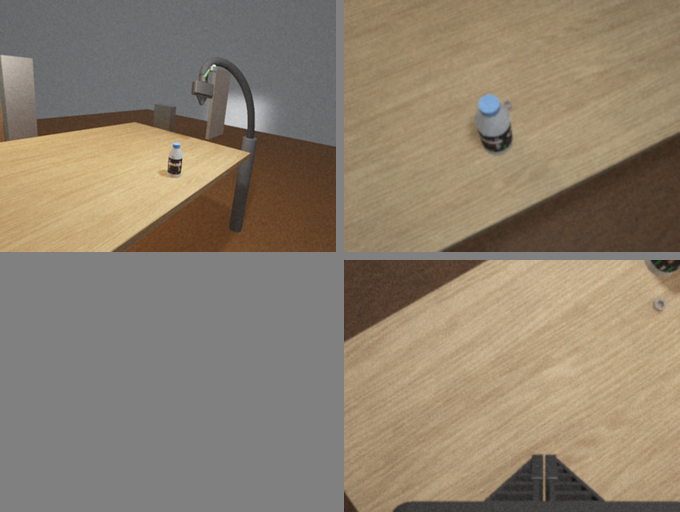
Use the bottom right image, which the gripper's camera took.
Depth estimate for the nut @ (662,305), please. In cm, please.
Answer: It's roughly 43.0cm from the lens.
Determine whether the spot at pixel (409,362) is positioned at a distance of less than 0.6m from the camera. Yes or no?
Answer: yes
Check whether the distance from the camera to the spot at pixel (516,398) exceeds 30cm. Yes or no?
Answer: yes
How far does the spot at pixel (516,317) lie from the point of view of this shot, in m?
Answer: I'd say 0.422m.
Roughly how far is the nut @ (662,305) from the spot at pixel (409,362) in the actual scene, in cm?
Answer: Straight line: 36.4cm.
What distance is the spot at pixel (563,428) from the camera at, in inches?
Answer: It's 16.4in away.
